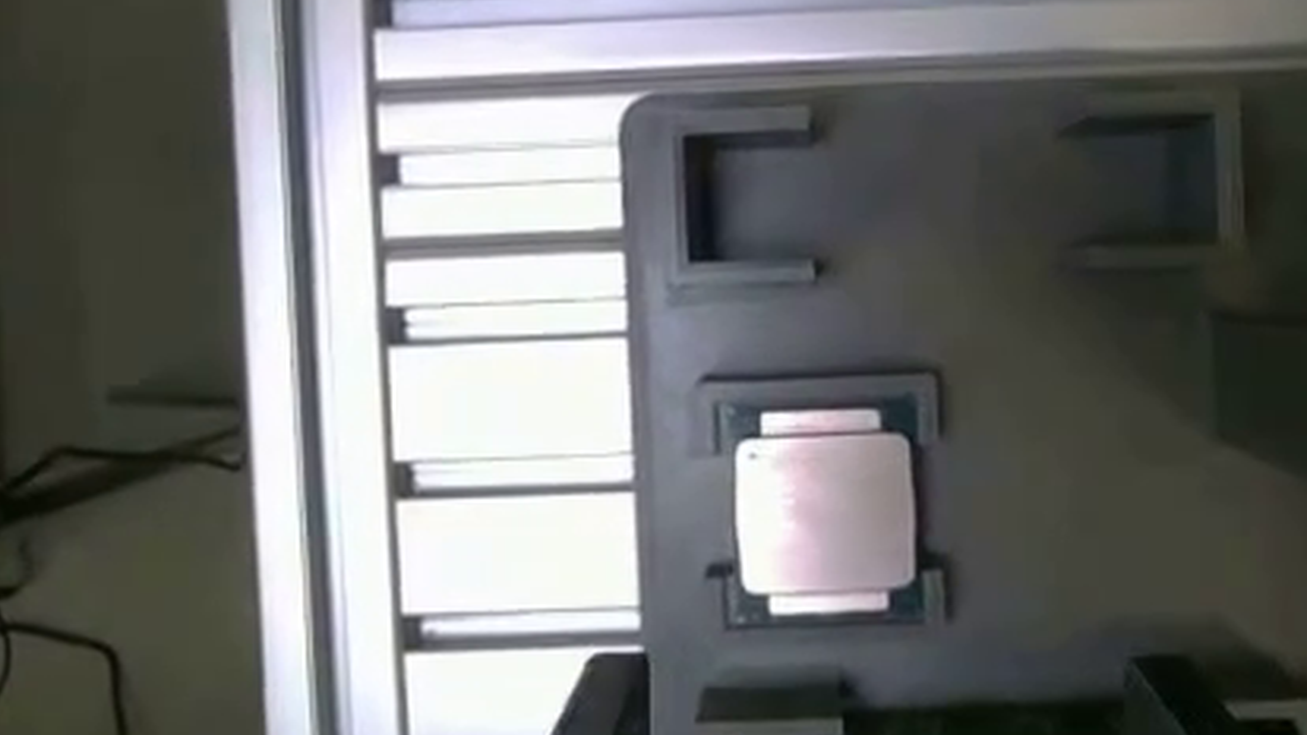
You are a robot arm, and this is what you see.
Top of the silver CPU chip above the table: 2cm
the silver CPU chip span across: 4cm
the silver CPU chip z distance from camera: 29cm
